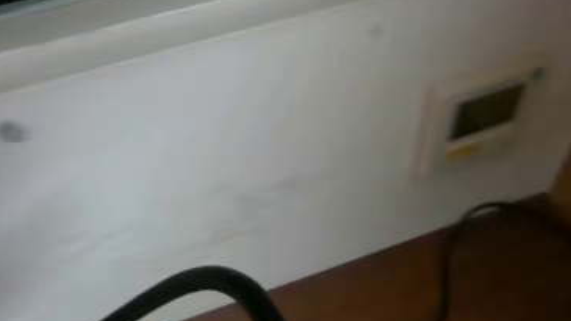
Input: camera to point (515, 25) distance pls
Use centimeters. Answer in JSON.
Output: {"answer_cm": 46.1}
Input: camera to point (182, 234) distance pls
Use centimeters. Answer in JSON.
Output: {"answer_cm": 49.2}
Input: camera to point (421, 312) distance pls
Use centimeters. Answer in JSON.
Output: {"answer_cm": 59.7}
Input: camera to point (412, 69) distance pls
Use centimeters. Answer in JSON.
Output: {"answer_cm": 45.1}
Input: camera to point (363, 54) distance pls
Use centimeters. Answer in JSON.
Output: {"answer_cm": 41.8}
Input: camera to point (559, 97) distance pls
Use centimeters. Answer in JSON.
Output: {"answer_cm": 56.1}
